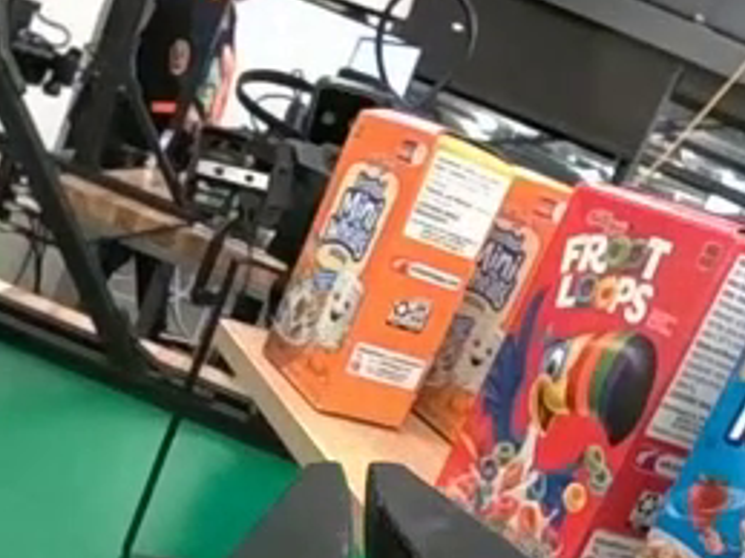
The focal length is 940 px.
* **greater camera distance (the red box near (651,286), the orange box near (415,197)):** The orange box
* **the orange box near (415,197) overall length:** 5 in
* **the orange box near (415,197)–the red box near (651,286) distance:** 5 in
